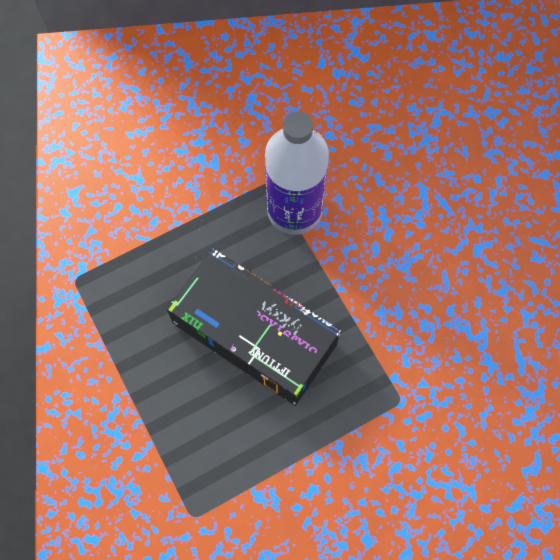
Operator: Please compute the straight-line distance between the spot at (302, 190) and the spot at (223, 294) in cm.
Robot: 14.3
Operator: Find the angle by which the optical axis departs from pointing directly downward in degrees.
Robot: 20
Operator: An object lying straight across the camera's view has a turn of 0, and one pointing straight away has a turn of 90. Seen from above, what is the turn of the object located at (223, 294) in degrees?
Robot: 34
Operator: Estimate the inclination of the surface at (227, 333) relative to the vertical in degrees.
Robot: 90
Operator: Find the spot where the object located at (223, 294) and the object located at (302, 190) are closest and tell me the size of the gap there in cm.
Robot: 8.0
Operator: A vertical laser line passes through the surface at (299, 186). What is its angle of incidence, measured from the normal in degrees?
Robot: 89
